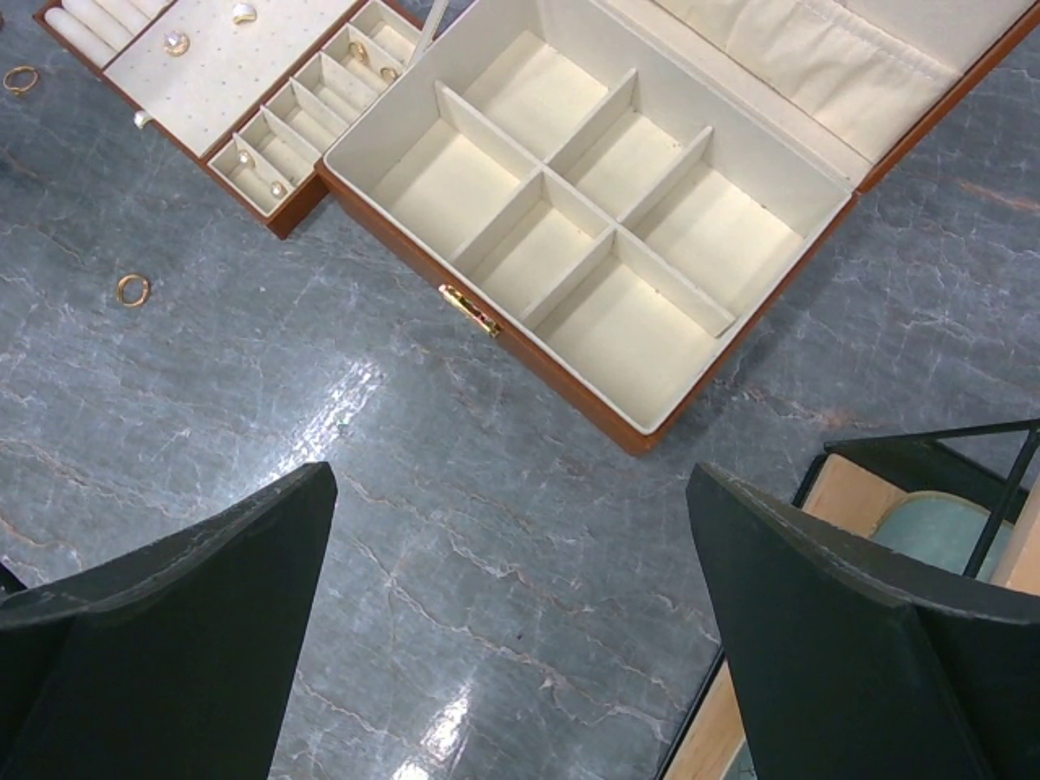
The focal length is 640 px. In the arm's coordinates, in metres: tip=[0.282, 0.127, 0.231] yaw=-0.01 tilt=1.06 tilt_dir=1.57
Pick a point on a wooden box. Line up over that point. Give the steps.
Wooden box: at (611, 177)
Going straight down, the gripper lands at: (523, 502)
Offset right in the picture ≈ 0.056 m
Offset up in the picture ≈ 0.193 m
Picture right, in the arm's axes = (cos(yaw), sin(yaw)) = (cos(-0.01), sin(-0.01)) = (1.000, -0.010)
Picture up, in the arm's axes = (-sin(yaw), cos(yaw)) = (0.010, 1.000)
Move = offset right * picture right + offset up * picture up = 0.056 * (1.000, -0.010) + 0.193 * (0.010, 1.000) = (0.058, 0.192) m
Target = tip + move = (0.282, 0.127) + (0.058, 0.192) = (0.340, 0.319) m
Distance to move = sqrt(0.058^2 + 0.192^2) = 0.201 m
Already lined up (within 0.02 m)? 0.201 >= 0.02, so no
